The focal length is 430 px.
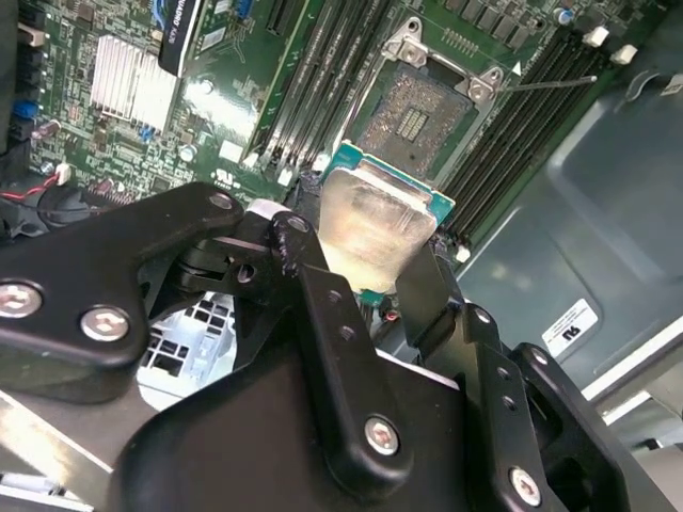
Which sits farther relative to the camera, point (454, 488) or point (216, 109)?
point (216, 109)

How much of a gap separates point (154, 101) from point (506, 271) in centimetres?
24.1

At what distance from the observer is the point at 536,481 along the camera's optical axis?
0.227ft

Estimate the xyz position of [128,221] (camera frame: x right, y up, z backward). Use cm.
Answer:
(-4.1, 0.6, -8.1)

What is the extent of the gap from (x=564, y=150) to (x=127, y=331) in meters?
0.28

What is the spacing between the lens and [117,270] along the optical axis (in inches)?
2.75

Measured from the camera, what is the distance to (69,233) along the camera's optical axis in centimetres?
7.2

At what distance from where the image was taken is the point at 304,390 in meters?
0.07

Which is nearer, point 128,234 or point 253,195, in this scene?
point 128,234

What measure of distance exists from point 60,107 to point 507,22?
0.879 ft

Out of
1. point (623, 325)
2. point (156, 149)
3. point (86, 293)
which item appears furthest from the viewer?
point (156, 149)

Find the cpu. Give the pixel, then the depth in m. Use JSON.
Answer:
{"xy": [374, 219], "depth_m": 0.143}

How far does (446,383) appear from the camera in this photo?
0.09m

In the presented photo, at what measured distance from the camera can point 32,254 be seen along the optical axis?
0.210ft

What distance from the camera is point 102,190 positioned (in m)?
0.29

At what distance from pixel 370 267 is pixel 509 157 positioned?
0.17 metres

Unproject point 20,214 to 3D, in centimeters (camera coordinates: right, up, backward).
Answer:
(-21.7, 2.7, -28.5)

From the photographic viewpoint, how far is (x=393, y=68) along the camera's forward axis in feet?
0.79
